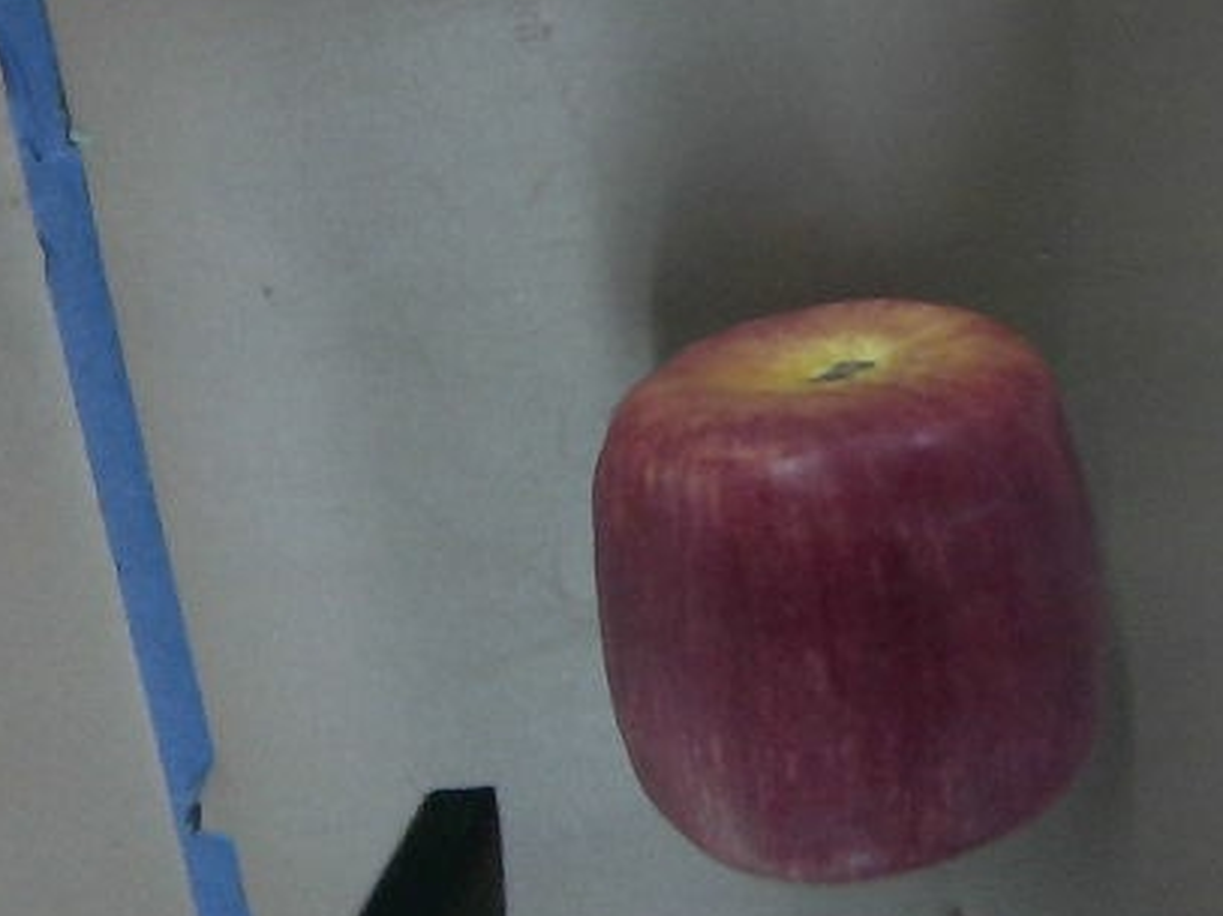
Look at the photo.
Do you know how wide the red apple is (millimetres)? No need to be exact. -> About 68 mm
